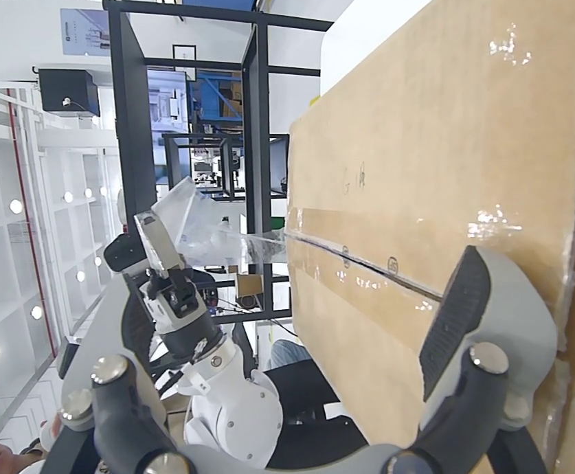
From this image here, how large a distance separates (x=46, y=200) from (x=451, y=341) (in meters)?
5.41

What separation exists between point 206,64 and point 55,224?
14.881 ft

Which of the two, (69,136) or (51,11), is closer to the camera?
(51,11)

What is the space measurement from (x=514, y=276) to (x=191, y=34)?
4405 mm

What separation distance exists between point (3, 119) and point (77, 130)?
0.84 meters

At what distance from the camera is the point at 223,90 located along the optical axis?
11.617 ft

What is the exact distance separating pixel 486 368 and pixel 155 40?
14.424 ft

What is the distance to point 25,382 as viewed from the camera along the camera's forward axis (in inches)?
167.56

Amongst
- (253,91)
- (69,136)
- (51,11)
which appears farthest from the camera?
(69,136)

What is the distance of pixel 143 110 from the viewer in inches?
37.72

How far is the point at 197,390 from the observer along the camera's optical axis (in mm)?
352

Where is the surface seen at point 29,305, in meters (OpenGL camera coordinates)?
(-3.410, -0.932, -4.472)

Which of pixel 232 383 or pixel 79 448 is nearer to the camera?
pixel 79 448

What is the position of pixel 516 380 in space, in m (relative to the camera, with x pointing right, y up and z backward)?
(0.054, -0.035, -0.073)

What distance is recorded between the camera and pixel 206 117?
3.49 meters

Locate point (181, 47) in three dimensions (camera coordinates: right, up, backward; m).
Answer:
(-1.188, 2.066, -3.709)

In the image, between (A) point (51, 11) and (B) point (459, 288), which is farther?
(A) point (51, 11)

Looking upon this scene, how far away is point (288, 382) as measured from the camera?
97.1 centimetres

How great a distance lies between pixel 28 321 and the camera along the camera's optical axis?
443.7cm

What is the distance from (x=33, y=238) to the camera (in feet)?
14.50

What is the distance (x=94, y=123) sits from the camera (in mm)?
4593

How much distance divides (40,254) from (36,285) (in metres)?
0.47

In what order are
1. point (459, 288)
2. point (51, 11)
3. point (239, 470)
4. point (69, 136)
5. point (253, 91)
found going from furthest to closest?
point (69, 136) → point (51, 11) → point (253, 91) → point (459, 288) → point (239, 470)
